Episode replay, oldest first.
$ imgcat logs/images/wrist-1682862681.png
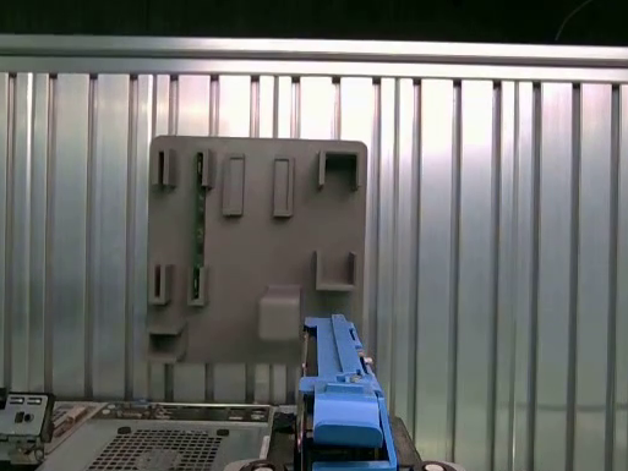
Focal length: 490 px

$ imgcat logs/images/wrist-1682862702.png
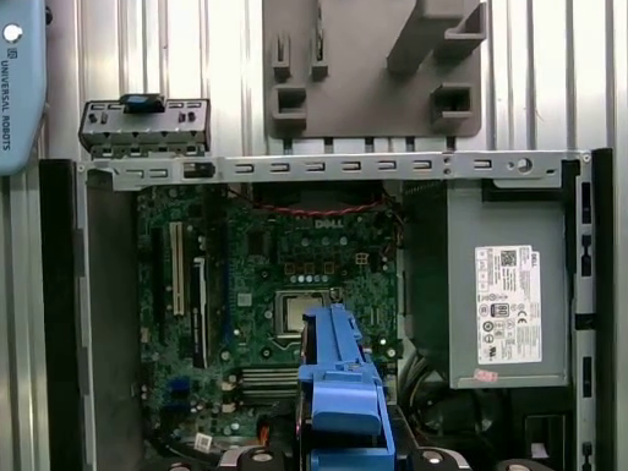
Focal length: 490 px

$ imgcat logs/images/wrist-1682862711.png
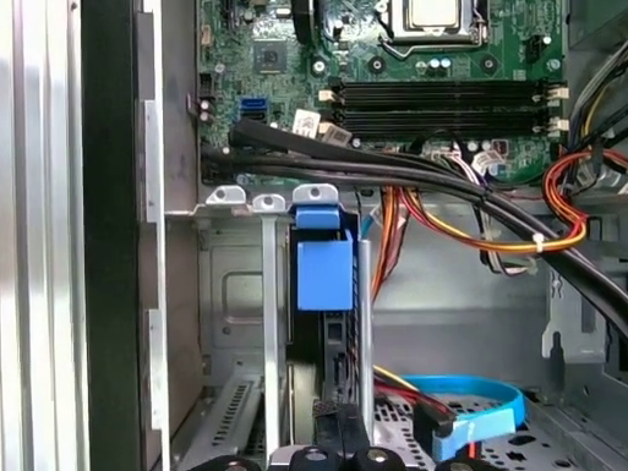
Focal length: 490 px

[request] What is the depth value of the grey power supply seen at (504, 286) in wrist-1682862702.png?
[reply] 12.5 inches.
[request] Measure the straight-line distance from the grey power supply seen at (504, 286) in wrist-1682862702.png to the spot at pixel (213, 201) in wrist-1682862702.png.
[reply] 9.3 inches.
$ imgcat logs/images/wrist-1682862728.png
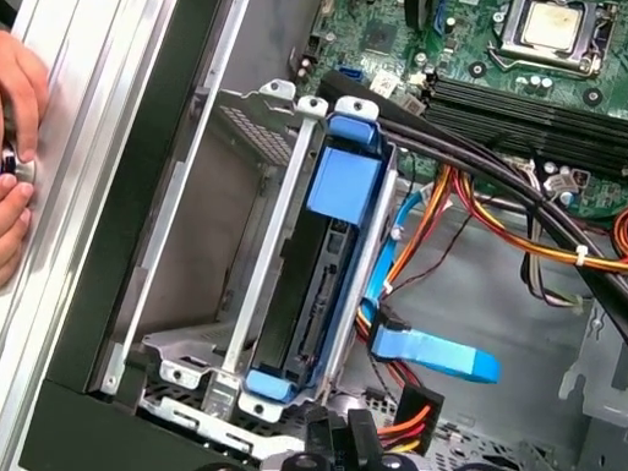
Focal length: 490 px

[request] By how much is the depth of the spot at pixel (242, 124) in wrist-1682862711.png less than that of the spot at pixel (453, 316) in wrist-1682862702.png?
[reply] 2.1 inches.
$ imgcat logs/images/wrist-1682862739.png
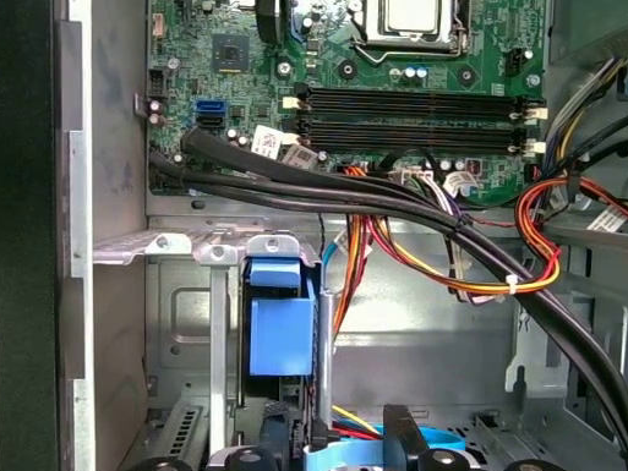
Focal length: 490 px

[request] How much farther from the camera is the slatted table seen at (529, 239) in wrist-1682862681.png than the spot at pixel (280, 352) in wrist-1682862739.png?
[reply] 12.4 inches.
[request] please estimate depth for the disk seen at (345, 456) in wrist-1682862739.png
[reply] 5.7 inches.
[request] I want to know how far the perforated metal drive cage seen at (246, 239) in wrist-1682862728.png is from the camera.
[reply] 14.1 inches.
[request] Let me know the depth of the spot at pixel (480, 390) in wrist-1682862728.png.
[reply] 12.7 inches.
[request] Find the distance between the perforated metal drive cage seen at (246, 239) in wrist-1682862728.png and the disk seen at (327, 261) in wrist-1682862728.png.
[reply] 6.7 inches.
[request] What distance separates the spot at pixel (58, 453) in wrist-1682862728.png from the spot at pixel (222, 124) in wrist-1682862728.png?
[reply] 6.7 inches.
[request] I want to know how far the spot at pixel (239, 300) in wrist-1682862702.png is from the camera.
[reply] 17.9 inches.
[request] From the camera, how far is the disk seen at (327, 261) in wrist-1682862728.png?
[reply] 7.7 inches.
